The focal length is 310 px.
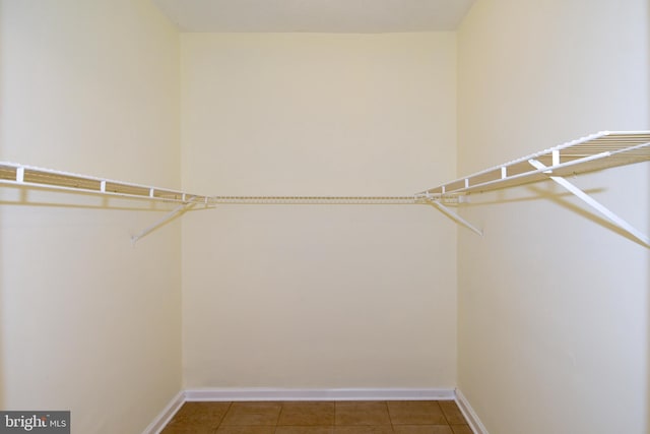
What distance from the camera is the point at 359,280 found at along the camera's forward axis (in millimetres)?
2389

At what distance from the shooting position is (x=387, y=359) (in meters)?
2.37

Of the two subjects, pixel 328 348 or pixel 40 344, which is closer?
pixel 40 344

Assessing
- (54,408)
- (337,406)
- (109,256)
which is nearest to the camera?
(54,408)

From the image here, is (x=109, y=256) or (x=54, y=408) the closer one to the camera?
(x=54, y=408)

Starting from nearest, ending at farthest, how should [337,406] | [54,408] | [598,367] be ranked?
[598,367], [54,408], [337,406]

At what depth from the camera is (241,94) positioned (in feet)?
7.84

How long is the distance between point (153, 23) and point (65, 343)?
6.39ft

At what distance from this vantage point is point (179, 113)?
93.0 inches

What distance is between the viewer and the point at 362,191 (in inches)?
93.8

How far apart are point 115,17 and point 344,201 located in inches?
69.0

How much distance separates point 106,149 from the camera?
5.13ft

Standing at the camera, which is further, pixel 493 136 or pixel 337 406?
pixel 337 406

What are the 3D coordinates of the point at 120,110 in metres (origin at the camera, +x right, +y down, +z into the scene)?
(-1.11, -0.58, 1.67)

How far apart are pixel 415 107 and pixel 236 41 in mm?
1479

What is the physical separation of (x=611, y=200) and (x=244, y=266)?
2.14m

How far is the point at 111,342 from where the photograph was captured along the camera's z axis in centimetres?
159

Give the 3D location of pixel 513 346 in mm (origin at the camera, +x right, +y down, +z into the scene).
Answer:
(955, 654, 1562)

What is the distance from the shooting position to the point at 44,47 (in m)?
1.23

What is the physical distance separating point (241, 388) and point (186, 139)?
6.47 feet

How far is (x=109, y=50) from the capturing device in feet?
5.23

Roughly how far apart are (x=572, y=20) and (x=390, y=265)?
1711 mm

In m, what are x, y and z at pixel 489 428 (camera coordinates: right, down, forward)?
(0.98, 1.26, 1.83)
